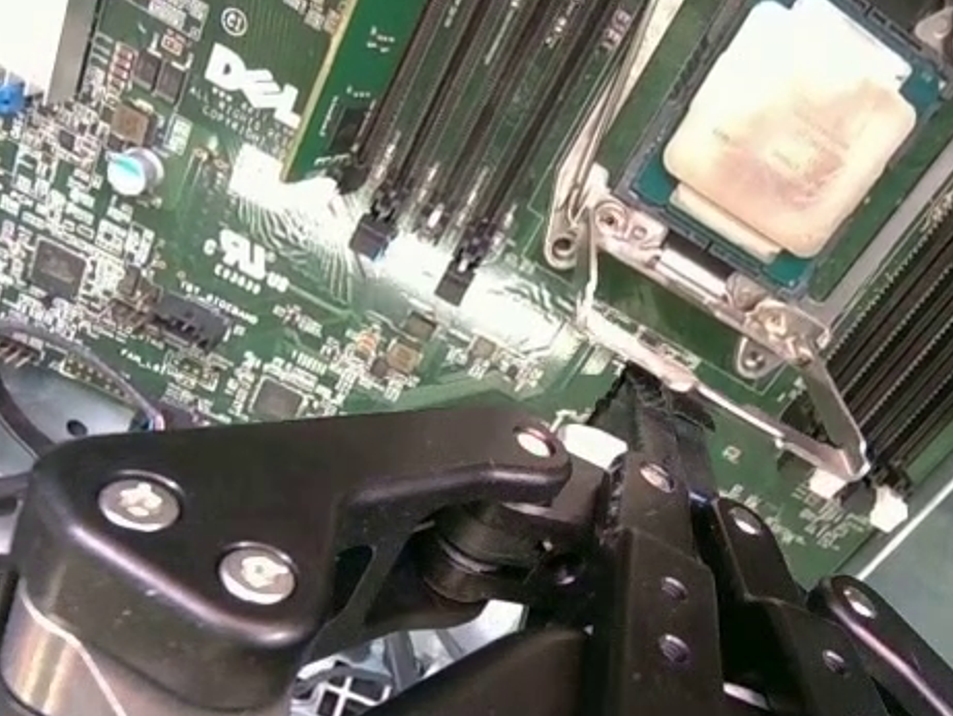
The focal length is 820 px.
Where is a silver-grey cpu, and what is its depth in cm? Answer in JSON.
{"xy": [792, 118], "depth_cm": 17.0}
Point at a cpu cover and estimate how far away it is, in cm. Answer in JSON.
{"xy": [699, 267], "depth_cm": 19.0}
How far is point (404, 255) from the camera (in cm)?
19.3
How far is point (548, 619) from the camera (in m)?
0.110
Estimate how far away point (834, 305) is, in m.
0.199
